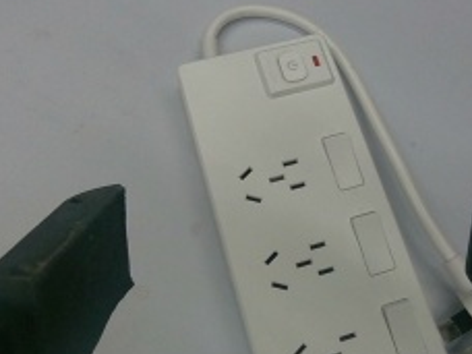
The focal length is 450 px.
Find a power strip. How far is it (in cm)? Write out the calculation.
Pixel: (346, 344)
Opposite edges: (233, 274), (396, 226)
Span in pixels = sqrt((396 - 233)^2 + (274 - 226)^2) = 170 px
Physical span: about 8.3 cm
Distance from the camera = focal length * physical span / span in pixels = 450 * 8.3 / 170 = 22.0 cm
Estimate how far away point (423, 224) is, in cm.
22.9
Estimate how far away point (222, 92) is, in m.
0.239
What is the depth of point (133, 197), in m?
0.245
